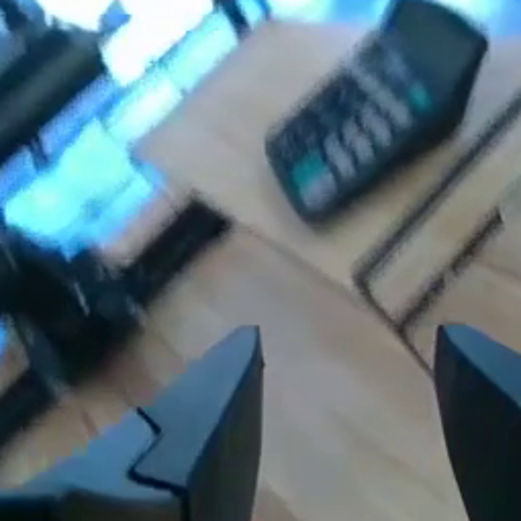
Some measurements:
Operator: Checking: how far is the calculator from my camera right now, in cm? A rough figure will do.
Robot: Around 39 centimetres.
Operator: What would the calculator measure tip to tip, in cm? A rough figure will do.
Robot: Around 14 centimetres.
